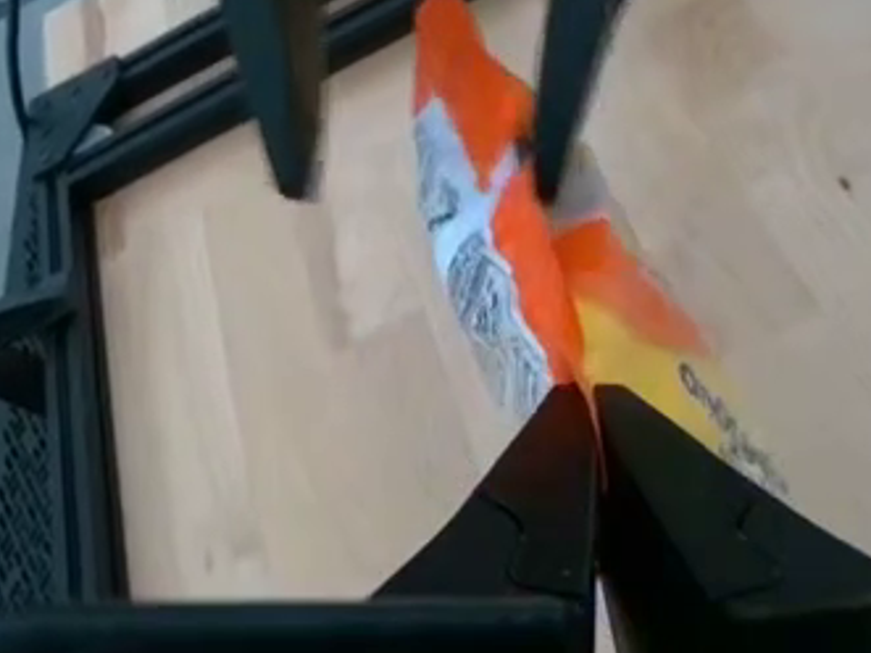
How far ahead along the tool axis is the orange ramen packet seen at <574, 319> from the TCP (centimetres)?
1.8 cm.

